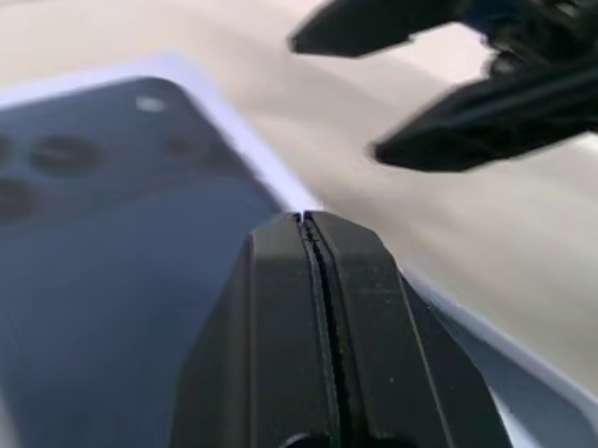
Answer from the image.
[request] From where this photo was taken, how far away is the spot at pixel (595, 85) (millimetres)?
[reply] 210 mm
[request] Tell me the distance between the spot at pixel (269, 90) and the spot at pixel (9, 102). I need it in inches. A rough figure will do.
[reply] 5 in
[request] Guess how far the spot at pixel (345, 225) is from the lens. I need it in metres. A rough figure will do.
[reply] 0.09 m
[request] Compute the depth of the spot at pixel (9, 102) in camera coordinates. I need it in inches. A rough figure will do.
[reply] 8 in
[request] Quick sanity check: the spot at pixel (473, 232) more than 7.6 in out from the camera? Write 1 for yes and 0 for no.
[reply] 1
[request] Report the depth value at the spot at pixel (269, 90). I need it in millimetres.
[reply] 313 mm
